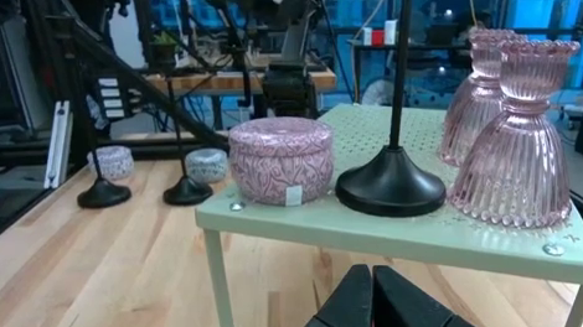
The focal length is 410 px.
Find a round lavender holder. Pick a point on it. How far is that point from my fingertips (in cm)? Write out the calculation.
Where the fingertips would meet: at (381, 289), depth ≈ 10.9 cm
Round lavender holder: at (280, 146), depth ≈ 21.5 cm
Ahead = object depth − fingertip depth = 21.5 − 10.9 = 10.6 cm
Right of the fingertips ≈ -4.3 cm
Down from the fingertips ≈ -5.8 cm
Straight-line distance = √(ahead² + right² + down²) = √(10.6² + (-4.3)² + (-5.8)²) = 12.8 cm
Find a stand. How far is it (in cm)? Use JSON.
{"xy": [387, 188], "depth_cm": 22.8}
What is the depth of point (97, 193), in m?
0.554
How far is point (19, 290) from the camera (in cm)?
38.3
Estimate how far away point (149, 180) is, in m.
0.635
